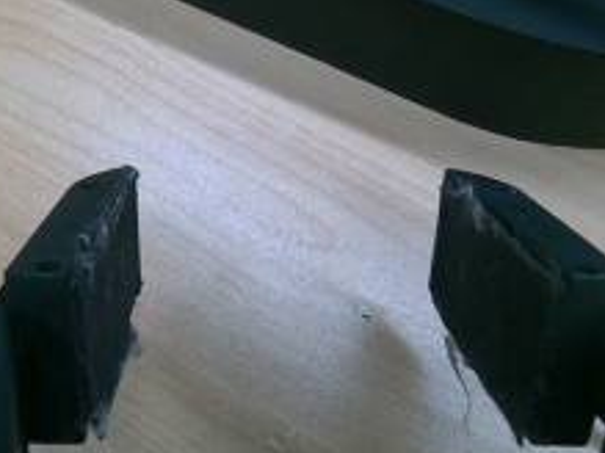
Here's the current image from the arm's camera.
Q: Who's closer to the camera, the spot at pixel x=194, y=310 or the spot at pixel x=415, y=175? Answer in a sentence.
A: The closer one is the spot at pixel x=194, y=310.
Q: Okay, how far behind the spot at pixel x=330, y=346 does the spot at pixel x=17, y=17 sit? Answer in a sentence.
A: That's about 0.032 m.
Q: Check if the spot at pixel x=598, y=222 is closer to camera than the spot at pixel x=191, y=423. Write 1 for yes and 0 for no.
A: 0
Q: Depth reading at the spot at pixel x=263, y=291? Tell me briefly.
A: Around 0.121 m.
